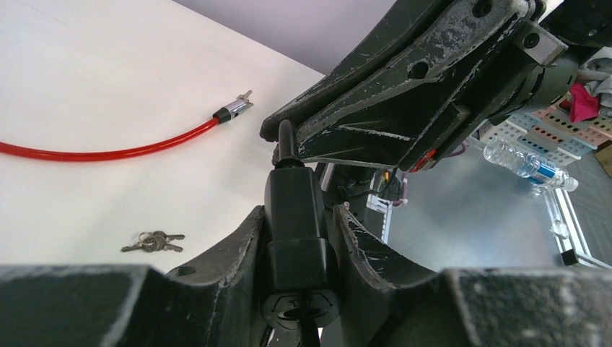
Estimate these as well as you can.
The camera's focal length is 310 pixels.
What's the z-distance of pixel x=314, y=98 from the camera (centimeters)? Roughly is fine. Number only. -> 15
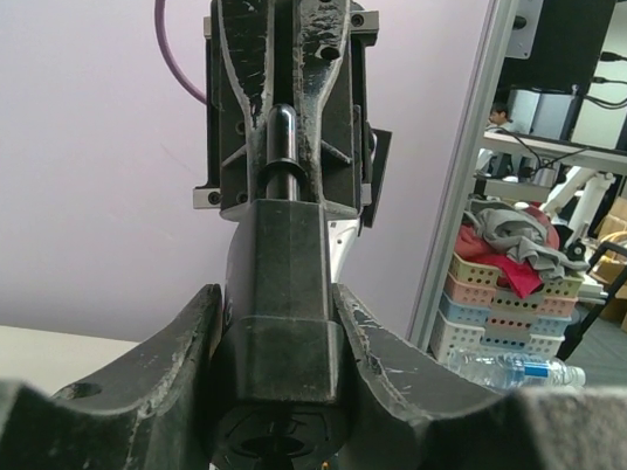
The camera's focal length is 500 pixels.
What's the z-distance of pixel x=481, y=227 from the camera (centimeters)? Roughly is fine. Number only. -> 84
